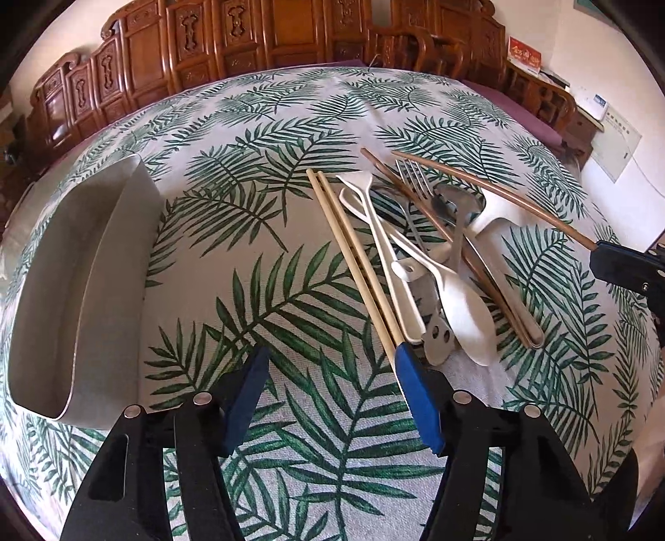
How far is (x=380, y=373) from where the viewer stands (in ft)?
0.412

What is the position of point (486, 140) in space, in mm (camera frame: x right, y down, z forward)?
(215, -199, 267)

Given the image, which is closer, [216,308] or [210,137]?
[216,308]

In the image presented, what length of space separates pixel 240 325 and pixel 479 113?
493 mm

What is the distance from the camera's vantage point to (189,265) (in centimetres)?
15.8

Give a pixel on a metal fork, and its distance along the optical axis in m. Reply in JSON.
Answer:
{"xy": [411, 174], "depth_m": 0.208}

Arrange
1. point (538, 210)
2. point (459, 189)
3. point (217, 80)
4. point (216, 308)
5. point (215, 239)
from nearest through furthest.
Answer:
point (538, 210)
point (216, 308)
point (215, 239)
point (459, 189)
point (217, 80)

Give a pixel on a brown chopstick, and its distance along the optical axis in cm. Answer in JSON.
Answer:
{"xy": [420, 207], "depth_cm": 17.8}

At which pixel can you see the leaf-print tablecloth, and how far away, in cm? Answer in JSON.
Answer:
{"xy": [258, 125], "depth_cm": 25.9}

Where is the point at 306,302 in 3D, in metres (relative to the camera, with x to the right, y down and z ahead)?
(-0.015, 0.011, 0.146)

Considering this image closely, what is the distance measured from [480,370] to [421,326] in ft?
0.153

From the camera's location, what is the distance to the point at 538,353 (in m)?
0.127

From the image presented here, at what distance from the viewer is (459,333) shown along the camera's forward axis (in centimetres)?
12.3

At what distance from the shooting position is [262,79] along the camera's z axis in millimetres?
382

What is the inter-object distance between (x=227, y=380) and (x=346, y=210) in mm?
140

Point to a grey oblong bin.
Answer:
(83, 291)

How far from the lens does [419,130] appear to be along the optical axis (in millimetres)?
259

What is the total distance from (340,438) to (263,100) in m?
0.417

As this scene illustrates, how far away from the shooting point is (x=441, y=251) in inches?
6.43

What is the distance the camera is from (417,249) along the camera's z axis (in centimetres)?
15.1
